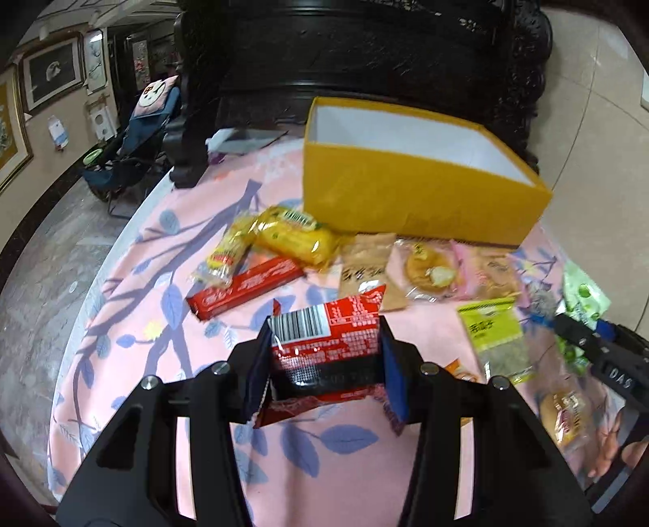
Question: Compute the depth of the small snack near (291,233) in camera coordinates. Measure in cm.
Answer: Depth: 25.1 cm.

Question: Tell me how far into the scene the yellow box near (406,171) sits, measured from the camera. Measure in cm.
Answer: 22.2 cm, roughly.

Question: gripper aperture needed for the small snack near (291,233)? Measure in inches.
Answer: Best guess: 2.0 in.

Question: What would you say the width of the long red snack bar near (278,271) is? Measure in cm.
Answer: Close to 2.8 cm.

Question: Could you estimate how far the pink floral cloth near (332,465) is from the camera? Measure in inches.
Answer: It's roughly 5.6 in from the lens.

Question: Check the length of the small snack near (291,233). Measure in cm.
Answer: I'd guess 9.0 cm.

